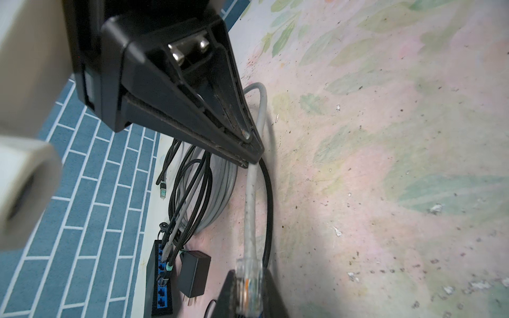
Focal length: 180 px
- If the camera were rotated 180 degrees about its viewing axis, would the black power adapter at <194, 272> appear to the left of the gripper?
= no
- Relative to the plug at <249, 271>, does the black power adapter at <194, 272> belong to the background or the foreground of the shot?
= the background
